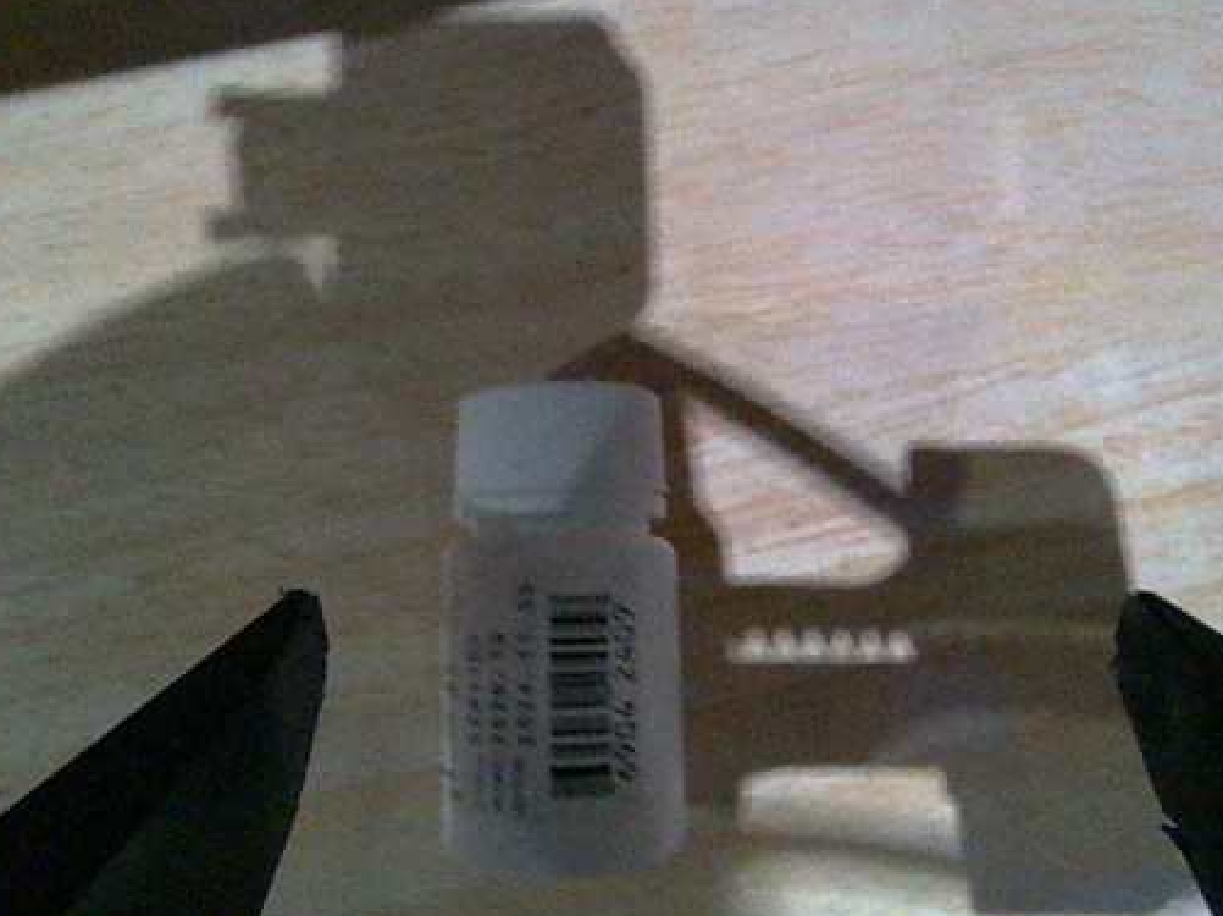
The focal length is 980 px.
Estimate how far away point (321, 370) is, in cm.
14.3
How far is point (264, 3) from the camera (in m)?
0.154
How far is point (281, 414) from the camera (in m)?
0.142
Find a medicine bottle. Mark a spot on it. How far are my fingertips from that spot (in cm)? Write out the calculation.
Where the fingertips would meet: at (711, 630), depth ≈ 10.0 cm
Medicine bottle: at (562, 582), depth ≈ 10.9 cm
Forward = object depth - fingertip depth = 10.9 - 10.0 = 0.9 cm
Right of the fingertips ≈ -1.6 cm
Down from the fingertips ≈ -0.3 cm
Straight-line distance = √(forward² + right² + down²) = √(0.9² + (-1.6)² + (-0.3)²) = 1.9 cm
